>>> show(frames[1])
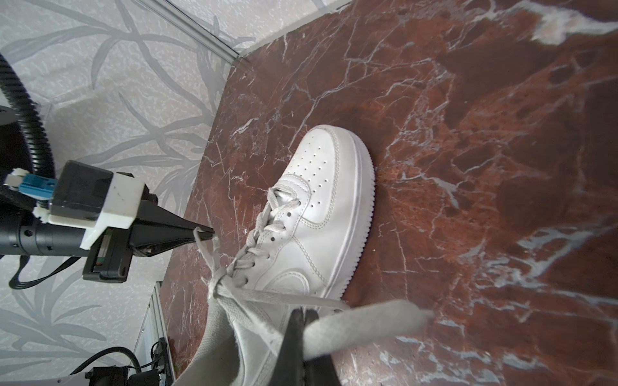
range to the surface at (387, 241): 0.20 m
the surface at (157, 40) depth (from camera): 0.58 m
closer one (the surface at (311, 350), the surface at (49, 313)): the surface at (311, 350)
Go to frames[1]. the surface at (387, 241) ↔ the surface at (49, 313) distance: 0.89 m
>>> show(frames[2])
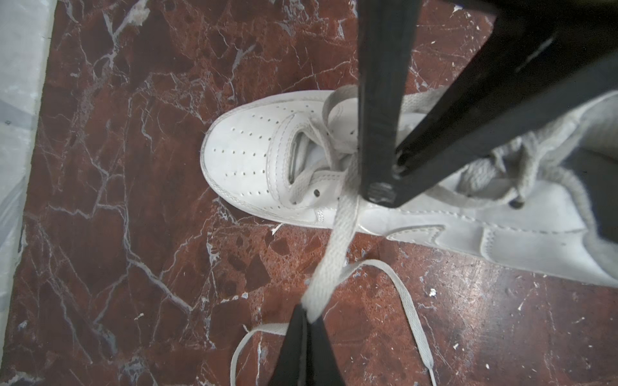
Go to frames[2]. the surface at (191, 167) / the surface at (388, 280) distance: 0.20 m
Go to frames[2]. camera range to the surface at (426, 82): 0.18 m
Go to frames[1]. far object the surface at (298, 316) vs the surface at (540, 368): the surface at (540, 368)
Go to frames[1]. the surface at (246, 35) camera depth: 0.57 m
